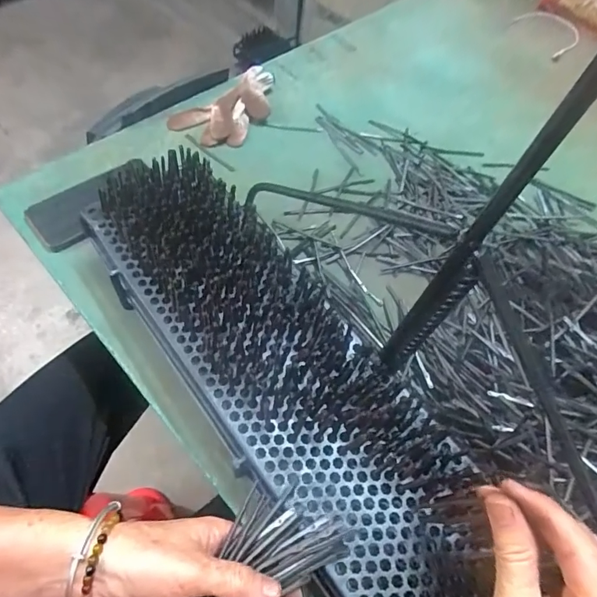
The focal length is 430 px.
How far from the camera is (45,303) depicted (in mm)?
1101

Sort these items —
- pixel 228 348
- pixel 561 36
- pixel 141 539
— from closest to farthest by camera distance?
pixel 141 539 → pixel 228 348 → pixel 561 36

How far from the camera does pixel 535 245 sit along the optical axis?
1.818 ft

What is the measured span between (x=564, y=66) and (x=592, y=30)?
11.7cm

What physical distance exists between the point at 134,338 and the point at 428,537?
1.061ft

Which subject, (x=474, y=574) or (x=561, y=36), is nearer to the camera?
(x=474, y=574)

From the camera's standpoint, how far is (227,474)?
0.38m

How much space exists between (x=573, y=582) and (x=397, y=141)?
1.906 ft

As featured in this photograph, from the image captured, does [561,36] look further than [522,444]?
Yes

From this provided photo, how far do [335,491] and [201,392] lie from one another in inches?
5.03

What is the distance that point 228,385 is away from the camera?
13.63 inches

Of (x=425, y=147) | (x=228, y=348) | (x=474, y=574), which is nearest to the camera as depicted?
(x=474, y=574)

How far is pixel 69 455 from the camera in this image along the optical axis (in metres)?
0.48

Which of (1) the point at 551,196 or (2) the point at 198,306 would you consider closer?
(2) the point at 198,306

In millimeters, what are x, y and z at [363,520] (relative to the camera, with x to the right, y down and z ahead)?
(46, 159, 304)

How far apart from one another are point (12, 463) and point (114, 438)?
147 mm

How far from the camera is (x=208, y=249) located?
15.04 inches

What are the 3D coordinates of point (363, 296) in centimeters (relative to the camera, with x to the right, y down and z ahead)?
(7.4, -0.1, 50.6)

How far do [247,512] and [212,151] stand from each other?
47.9cm

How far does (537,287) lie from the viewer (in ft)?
1.63

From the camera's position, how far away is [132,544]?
0.25 metres

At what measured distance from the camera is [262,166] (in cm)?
60.2

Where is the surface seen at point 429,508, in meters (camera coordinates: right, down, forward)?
(0.095, 0.153, 0.313)
